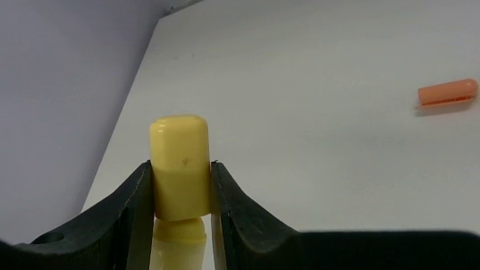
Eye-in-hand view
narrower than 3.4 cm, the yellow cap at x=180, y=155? yes
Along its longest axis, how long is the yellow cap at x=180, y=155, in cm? 4.1 cm
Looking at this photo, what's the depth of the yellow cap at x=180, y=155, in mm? 137 mm
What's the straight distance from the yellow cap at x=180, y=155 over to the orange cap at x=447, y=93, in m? 0.261 m
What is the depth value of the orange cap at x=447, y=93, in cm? 28.5 cm
